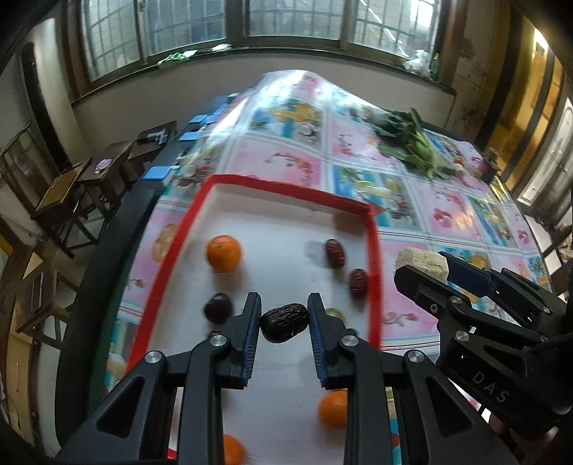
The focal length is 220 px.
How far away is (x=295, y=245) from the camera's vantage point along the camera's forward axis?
9.55 inches

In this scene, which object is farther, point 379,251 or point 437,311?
point 379,251

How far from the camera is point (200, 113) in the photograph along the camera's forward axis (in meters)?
0.470

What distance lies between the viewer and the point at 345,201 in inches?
9.95

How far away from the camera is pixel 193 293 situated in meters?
0.202

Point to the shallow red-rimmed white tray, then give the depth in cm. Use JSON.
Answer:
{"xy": [373, 258], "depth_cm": 22.1}

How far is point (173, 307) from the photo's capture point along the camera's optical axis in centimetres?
19.2

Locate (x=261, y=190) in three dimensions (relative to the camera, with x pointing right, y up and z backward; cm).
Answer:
(-2.8, 6.2, -26.3)

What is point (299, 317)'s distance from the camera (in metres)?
0.110

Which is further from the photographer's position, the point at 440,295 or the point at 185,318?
the point at 185,318

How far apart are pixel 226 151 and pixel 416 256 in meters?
0.284

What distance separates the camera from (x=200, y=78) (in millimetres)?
949

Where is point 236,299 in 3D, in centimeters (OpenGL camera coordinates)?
(-4.6, -5.5, -20.3)

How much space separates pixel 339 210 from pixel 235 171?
149 mm

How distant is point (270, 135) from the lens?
327 mm

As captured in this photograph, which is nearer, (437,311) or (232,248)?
(437,311)

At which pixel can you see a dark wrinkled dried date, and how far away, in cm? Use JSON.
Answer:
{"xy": [284, 323], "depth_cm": 10.8}

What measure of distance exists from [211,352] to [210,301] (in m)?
0.114

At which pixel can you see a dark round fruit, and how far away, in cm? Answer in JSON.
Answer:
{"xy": [218, 307], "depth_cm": 17.7}

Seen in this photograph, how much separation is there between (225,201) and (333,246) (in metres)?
0.142
